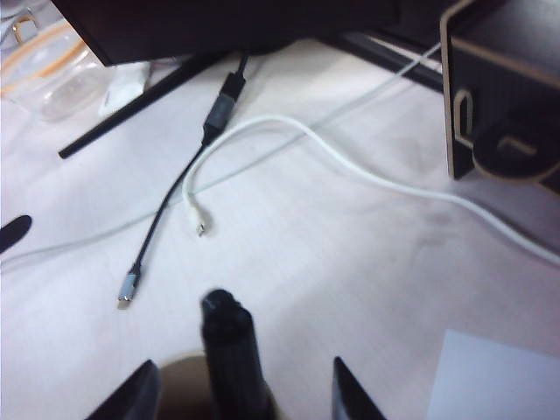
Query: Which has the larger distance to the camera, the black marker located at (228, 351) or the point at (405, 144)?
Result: the point at (405, 144)
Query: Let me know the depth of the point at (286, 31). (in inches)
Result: approx. 14.4 inches
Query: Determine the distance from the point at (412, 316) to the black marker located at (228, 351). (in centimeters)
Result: approx. 14.7 centimeters
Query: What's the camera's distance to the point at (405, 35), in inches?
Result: approx. 15.0 inches
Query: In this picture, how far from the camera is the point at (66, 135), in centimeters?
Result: approx. 51.1 centimeters
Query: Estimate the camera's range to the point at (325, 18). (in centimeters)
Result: approx. 33.9 centimeters
